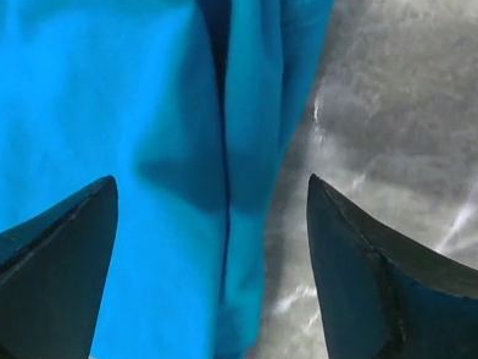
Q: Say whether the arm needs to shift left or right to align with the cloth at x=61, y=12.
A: left
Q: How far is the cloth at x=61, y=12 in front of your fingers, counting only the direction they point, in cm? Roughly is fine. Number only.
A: 6
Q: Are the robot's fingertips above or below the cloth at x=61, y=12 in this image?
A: below
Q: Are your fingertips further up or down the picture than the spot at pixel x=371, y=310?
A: up
